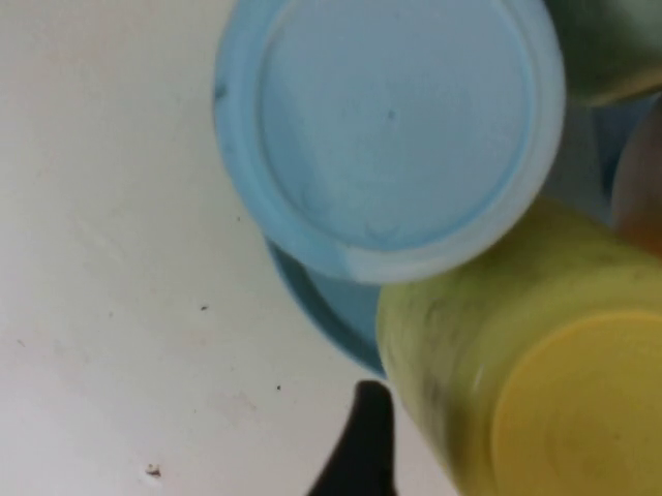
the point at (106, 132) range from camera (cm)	25
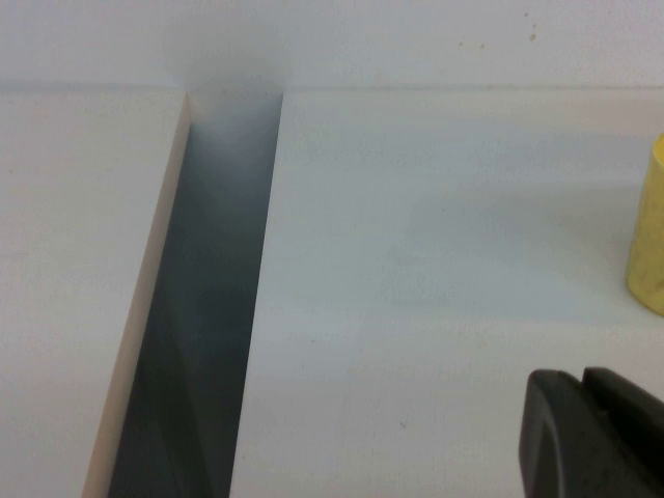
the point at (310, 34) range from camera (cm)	58
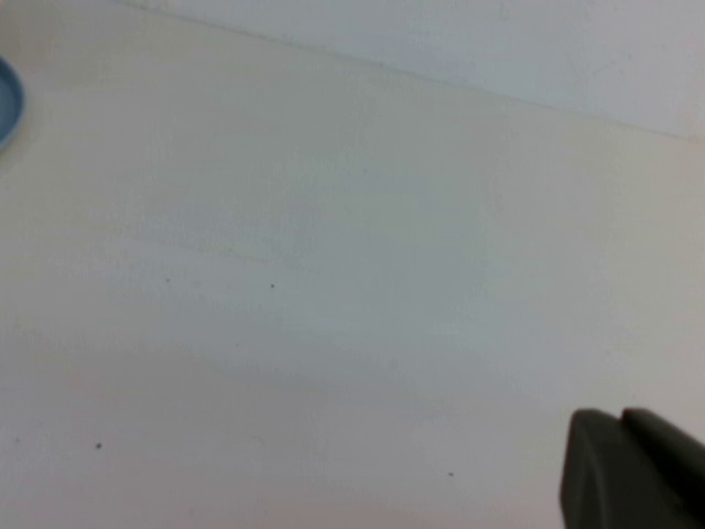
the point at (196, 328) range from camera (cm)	37
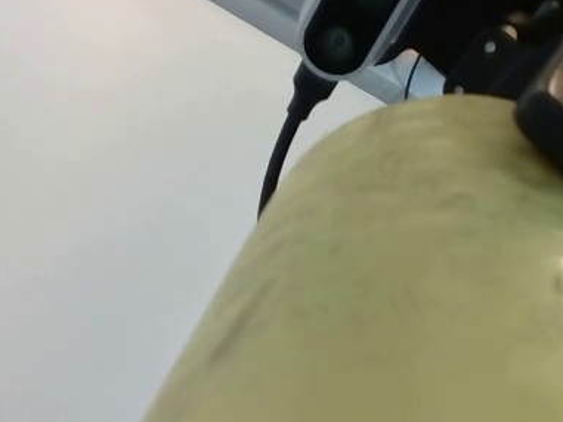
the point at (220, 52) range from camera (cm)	83
